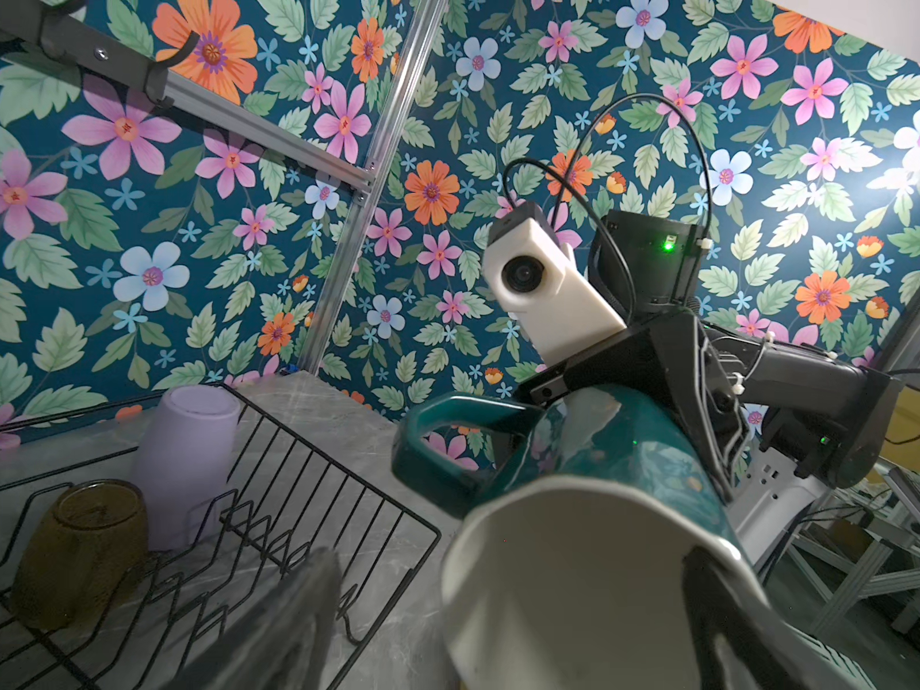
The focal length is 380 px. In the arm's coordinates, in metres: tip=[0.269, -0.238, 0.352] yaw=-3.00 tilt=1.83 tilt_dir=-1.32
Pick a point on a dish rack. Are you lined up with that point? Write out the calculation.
Dish rack: at (146, 624)
Going straight down, the gripper lands at: (478, 642)
Error right in the picture ≈ -0.205 m
Error up in the picture ≈ 0.208 m
Picture right, in the arm's axes = (cos(yaw), sin(yaw)) = (cos(-3.00), sin(-3.00)) = (-0.990, -0.141)
Picture up, in the arm's axes = (-sin(yaw), cos(yaw)) = (0.141, -0.990)
Move = error right × picture right + error up × picture up = -0.205 × (-0.990, -0.141) + 0.208 × (0.141, -0.990) = (0.232, -0.177) m
Target = tip + move = (0.269, -0.238) + (0.232, -0.177) = (0.501, -0.415) m
Distance to move = √(0.232² + (-0.177)²) = 0.292 m
Lined up (within 0.02 m)? 0.292 ≥ 0.02, so no
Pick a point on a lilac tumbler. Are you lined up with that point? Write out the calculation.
Lilac tumbler: at (184, 453)
Going straight down, the gripper lands at: (478, 642)
Error right in the picture ≈ -0.237 m
Error up in the picture ≈ 0.249 m
Picture right, in the arm's axes = (cos(yaw), sin(yaw)) = (cos(-3.00), sin(-3.00)) = (-0.990, -0.141)
Picture up, in the arm's axes = (-sin(yaw), cos(yaw)) = (0.141, -0.990)
Move = error right × picture right + error up × picture up = -0.237 × (-0.990, -0.141) + 0.249 × (0.141, -0.990) = (0.270, -0.213) m
Target = tip + move = (0.269, -0.238) + (0.270, -0.213) = (0.539, -0.451) m
Distance to move = √(0.270² + (-0.213)²) = 0.344 m
Lined up (within 0.02 m)? 0.344 ≥ 0.02, so no
